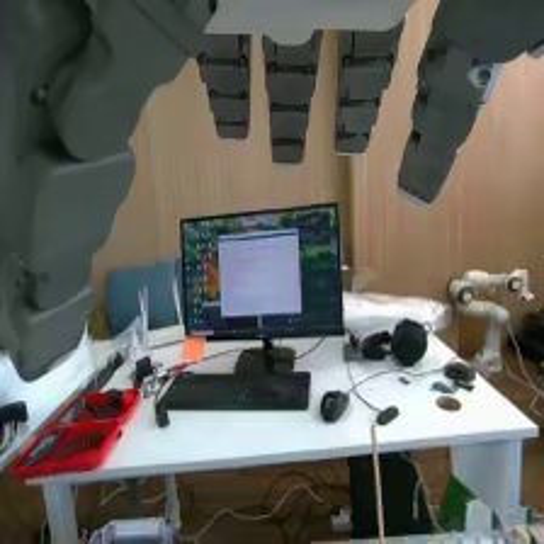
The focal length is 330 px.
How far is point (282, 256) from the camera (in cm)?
110.1
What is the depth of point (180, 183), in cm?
274.5
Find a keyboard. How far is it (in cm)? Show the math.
Position in the image: (188, 389)
Edges: (168, 391), (309, 391)
Apparent span = 309 - 168 = 141 px
True span ≈ 43.6 cm
Distance from the camera = focal length × true span / apparent span = 330 × 43.6 / 141 = 102.0 cm
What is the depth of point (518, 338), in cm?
276.1
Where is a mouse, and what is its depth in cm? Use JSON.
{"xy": [336, 404], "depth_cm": 85.1}
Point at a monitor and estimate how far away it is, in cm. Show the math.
Position in the image: (265, 275)
Edges: (182, 282), (340, 276)
Apparent span = √((340 - 182)² + (282 - 276)²) = 158 px
True span ≈ 53.9 cm
Distance from the camera = focal length × true span / apparent span = 330 × 53.9 / 158 = 112.6 cm
